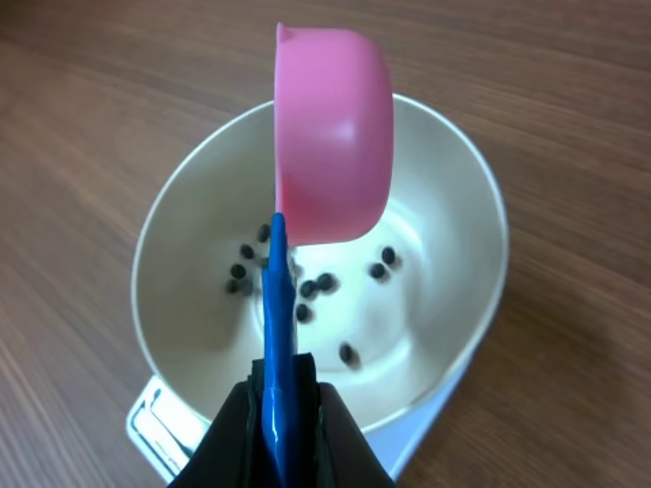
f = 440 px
Pixel (x=166, y=419) to pixel (x=463, y=115), how far in millimeters? -> 282
Pixel (x=537, y=182) to pixel (x=286, y=107), how far in millimeters? -> 213
Pixel (x=208, y=363) to pixel (x=147, y=464), how far in millimeters? -> 114
How far away does pixel (x=208, y=363) sit from the point where this was shot in millimeters? -> 216
Distance from camera to pixel (x=286, y=107): does it exceed 300 mm? -> No.
Can you tell if pixel (x=76, y=83) is closer to the camera than pixel (x=537, y=182)? -> No.
Say the depth of pixel (x=463, y=115). Measure in millimeters. -> 315
From the camera, how far is pixel (x=166, y=419) in millimeters? -> 262
